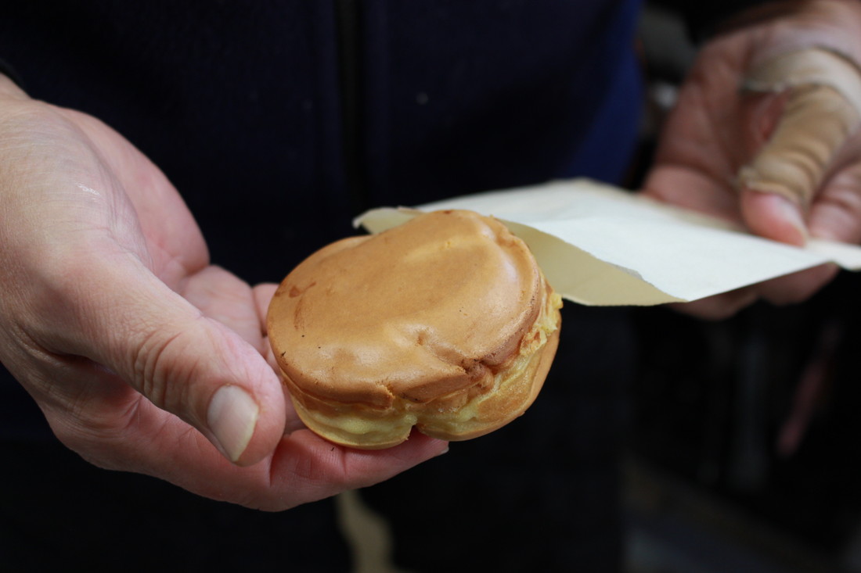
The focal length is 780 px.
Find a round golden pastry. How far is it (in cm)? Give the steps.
Pixel: (414, 332)
Edges: (277, 360), (559, 301)
Size in pixels = √((559 − 277)² + (360 − 301)²) = 288 px
Actual size ≈ 7.5 cm
Distance = focal length × actual size ÷ size in pixels = 780 × 7.5 ÷ 288 = 20.3 cm
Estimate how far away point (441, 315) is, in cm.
19.9
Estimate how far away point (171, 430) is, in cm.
19.7
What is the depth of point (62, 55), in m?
0.249
